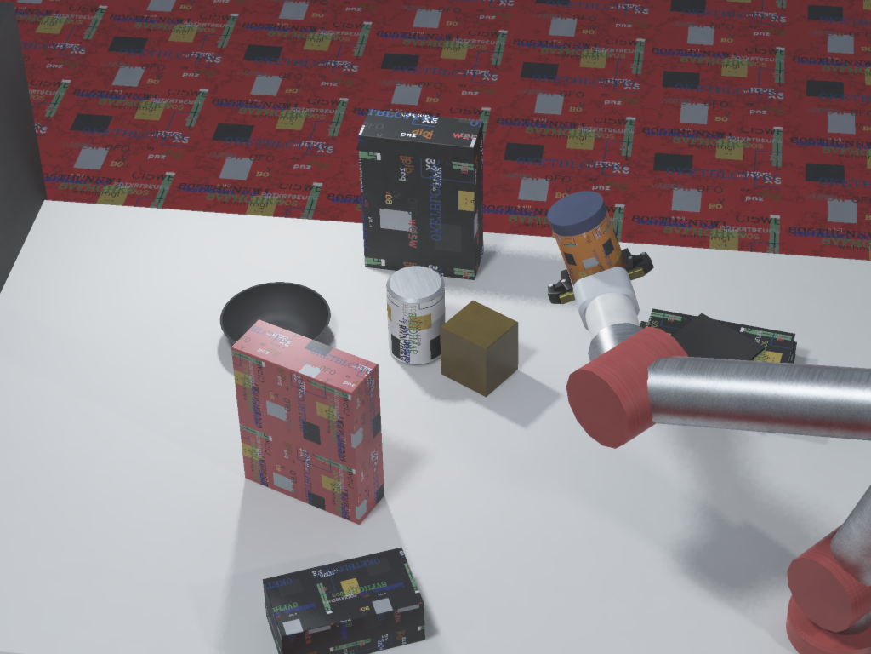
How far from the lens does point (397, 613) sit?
2.295m

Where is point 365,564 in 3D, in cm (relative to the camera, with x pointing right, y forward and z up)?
(-7.9, 234.2, -26.5)

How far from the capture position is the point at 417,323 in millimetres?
2643

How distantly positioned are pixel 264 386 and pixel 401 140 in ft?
1.465

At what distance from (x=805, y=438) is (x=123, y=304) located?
91.5 cm

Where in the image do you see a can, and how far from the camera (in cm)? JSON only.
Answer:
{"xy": [415, 314], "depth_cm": 263.4}

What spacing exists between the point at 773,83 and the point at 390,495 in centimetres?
225.3

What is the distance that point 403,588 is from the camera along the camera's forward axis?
231.3 cm

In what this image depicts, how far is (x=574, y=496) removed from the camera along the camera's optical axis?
2506mm

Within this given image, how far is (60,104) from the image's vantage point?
176.57 inches

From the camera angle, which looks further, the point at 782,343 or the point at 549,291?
the point at 782,343

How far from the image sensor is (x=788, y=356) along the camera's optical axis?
262.4 cm

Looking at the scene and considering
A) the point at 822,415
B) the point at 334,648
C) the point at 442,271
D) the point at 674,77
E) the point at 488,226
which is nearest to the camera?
the point at 822,415

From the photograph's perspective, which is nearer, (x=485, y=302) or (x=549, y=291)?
(x=549, y=291)

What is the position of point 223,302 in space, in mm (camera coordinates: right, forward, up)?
(-284, 2796, 32)

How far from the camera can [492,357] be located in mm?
2614

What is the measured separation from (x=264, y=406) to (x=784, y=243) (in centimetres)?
187.3

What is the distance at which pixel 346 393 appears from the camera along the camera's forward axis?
234.5 cm
